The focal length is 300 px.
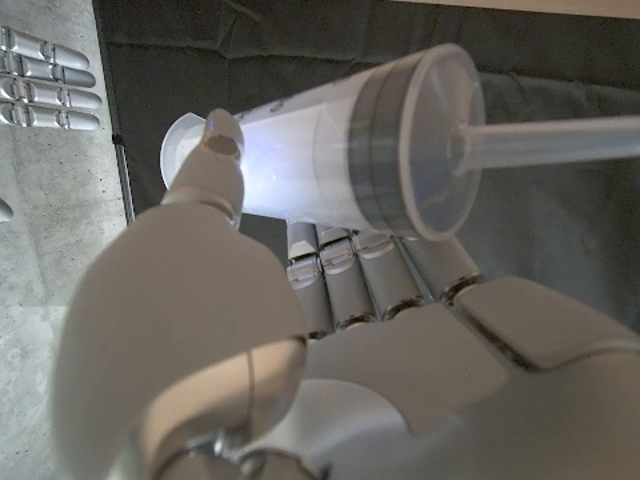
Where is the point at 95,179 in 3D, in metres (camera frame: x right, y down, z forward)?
(-0.660, -0.163, 0.863)

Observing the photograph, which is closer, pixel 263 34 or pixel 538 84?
pixel 538 84

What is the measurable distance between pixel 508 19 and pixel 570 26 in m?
0.074

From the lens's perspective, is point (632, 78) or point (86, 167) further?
point (86, 167)

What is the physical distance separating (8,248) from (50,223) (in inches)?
4.01

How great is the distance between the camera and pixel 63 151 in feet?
2.540

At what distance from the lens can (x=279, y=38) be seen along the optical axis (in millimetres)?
559

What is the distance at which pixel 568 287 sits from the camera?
0.484 metres

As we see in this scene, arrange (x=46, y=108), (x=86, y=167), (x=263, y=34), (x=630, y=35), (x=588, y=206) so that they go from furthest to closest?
(x=86, y=167), (x=263, y=34), (x=588, y=206), (x=630, y=35), (x=46, y=108)

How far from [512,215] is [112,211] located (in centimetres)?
107.6

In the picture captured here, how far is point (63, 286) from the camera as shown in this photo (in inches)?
34.08

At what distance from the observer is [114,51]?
744 mm

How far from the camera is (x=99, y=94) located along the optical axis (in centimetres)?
78.8

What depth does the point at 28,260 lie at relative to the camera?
76.9 cm

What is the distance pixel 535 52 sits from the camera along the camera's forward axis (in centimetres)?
42.4

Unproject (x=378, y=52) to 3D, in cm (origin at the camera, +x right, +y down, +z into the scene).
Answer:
(9.5, -28.4, 50.0)

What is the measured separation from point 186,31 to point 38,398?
1.029 metres
